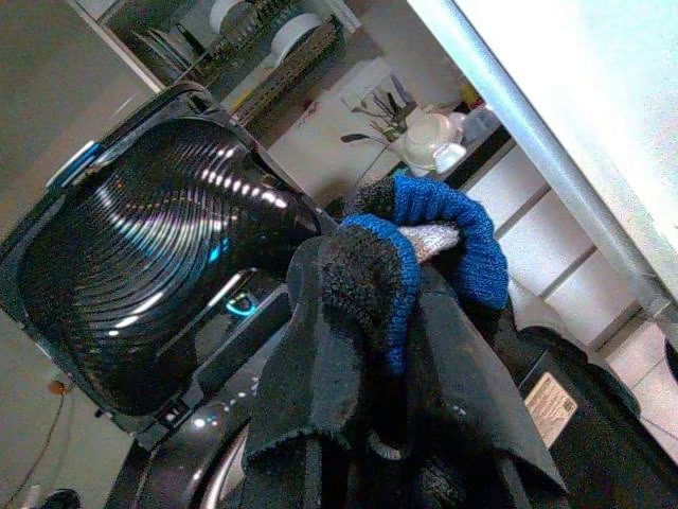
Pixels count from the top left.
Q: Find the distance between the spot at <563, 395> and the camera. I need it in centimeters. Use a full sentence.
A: Along the camera's viewing axis, the spot at <563, 395> is 34.8 cm out.
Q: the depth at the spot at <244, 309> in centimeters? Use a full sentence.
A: From where the picture was taken, the spot at <244, 309> is about 65.8 cm away.
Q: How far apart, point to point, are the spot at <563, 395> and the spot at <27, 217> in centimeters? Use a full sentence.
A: The estimated distance from the spot at <27, 217> to the spot at <563, 395> is 70.6 cm.
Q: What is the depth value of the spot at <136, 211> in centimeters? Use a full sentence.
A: In this image, the depth of the spot at <136, 211> is roughly 59.9 cm.
